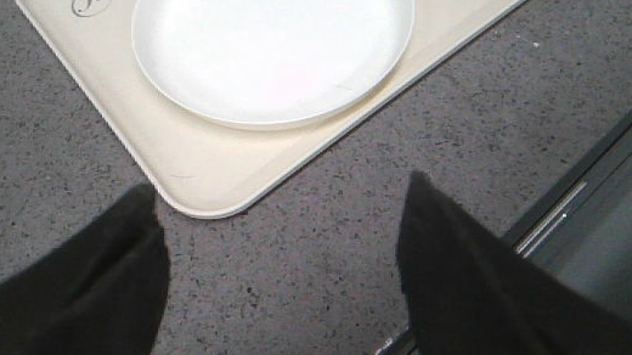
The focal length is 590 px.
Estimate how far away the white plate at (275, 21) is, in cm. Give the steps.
Real size ≈ 18.0 cm
Edges: (133, 23), (412, 23)
Size in pixels = 412 − 133 = 279 px
Distance from the camera = focal length × real size / size in pixels = 590 × 18.0 / 279 = 38.1 cm
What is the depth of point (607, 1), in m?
0.393
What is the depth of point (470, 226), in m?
0.096
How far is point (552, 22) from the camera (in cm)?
38.6
